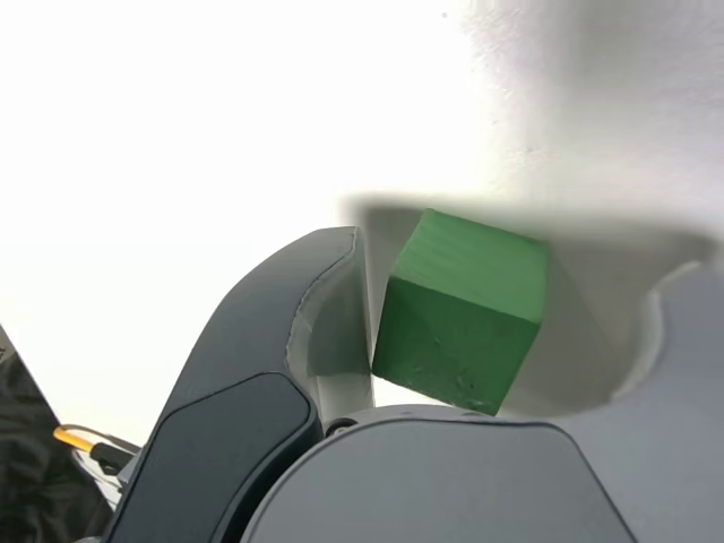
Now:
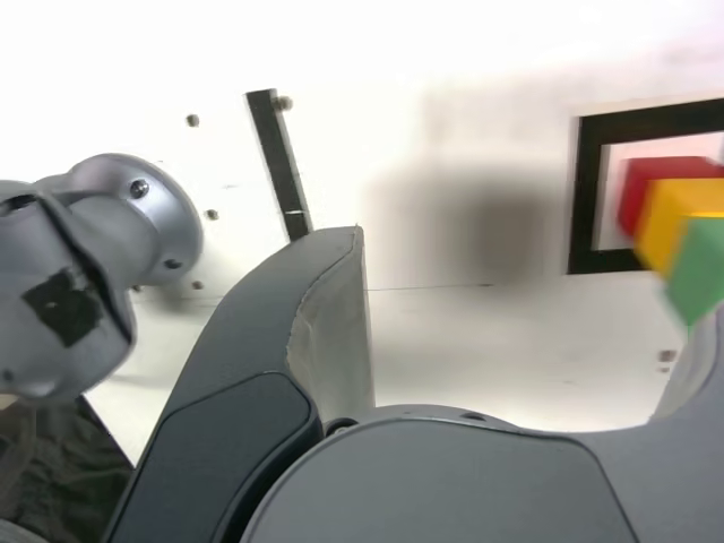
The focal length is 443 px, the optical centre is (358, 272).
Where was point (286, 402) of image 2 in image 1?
on the gripper
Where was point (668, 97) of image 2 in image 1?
out of view
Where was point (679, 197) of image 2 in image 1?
out of view
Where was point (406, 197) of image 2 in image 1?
out of view
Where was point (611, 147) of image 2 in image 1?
out of view
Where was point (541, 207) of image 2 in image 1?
out of view
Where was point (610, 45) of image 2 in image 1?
out of view
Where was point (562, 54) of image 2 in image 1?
out of view
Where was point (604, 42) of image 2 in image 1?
out of view
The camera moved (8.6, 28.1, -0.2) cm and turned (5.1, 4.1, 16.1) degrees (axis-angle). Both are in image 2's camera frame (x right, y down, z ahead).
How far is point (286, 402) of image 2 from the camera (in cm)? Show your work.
Match in image 1: it moves with the camera, so can't triangulate
Depth by eye ≈ 6.9 cm
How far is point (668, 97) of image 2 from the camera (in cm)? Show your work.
Match in image 1: out of view, so can't triangulate
Depth by eye ≈ 23.4 cm
